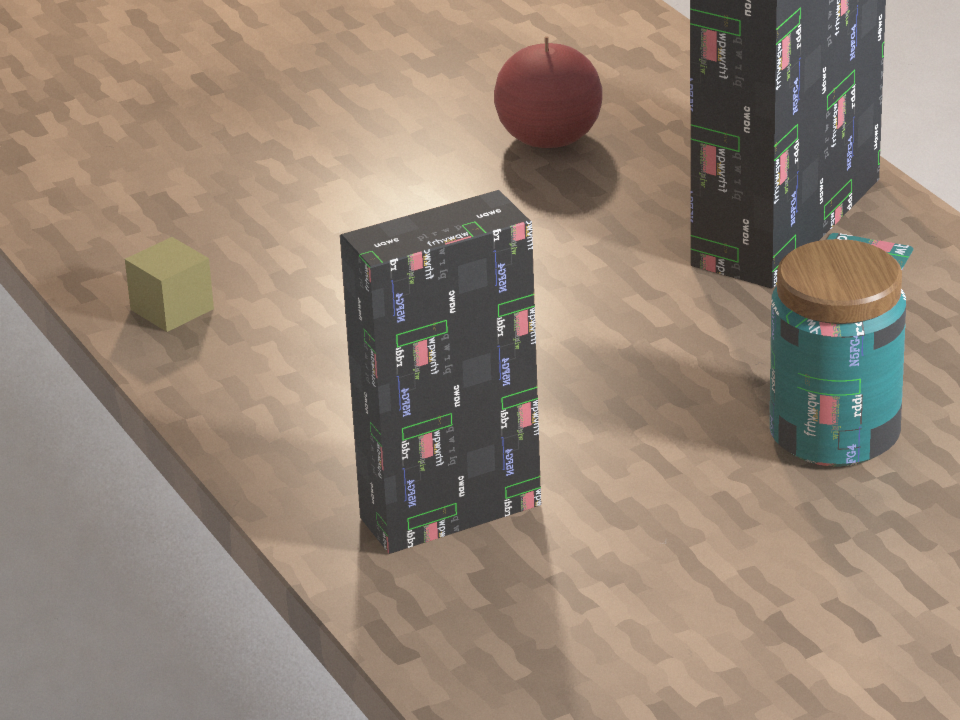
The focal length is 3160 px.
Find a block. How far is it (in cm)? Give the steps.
Location: (169, 284)
Endpoints: (130, 302), (209, 265)
Size in pixels = √((209 - 130)² + (302 - 265)²) = 87 px
Real size ≈ 5.6 cm
Distance from the camera = focal length × real size / size in pixels = 3160 × 5.6 / 87 = 203.4 cm
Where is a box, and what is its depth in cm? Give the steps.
Location: (443, 369)
Endpoints: (350, 378), (536, 365)
Size in pixels = √((536 - 350)² + (378 - 365)²) = 186 px
Real size ≈ 10.0 cm
Distance from the camera = focal length × real size / size in pixels = 3160 × 10.0 / 186 = 169.9 cm
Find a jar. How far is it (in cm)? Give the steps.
Location: (837, 352)
Endpoints: (835, 465), (839, 239)
Size in pixels = √((839 - 835)² + (465 - 239)²) = 226 px
Real size ≈ 12.6 cm
Distance from the camera = focal length × real size / size in pixels = 3160 × 12.6 / 226 = 176.2 cm
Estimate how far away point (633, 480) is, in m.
1.771
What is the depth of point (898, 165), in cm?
334.6
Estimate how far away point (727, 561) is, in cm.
170.4
